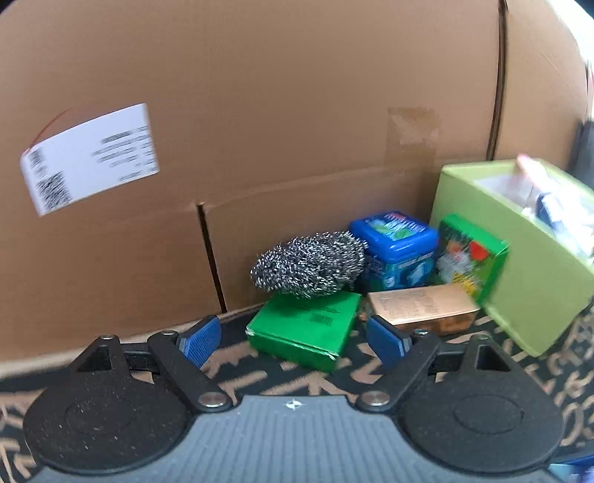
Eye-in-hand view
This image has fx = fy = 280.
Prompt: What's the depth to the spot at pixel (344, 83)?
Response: The spot at pixel (344, 83) sits about 154 mm away.

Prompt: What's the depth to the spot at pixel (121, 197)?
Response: The spot at pixel (121, 197) sits about 134 mm away.

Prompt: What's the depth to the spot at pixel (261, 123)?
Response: The spot at pixel (261, 123) sits about 149 mm away.

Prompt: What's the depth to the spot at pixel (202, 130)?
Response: The spot at pixel (202, 130) sits about 137 mm away.

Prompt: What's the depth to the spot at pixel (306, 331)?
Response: The spot at pixel (306, 331) sits about 160 mm away.

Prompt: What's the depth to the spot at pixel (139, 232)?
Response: The spot at pixel (139, 232) sits about 149 mm away.

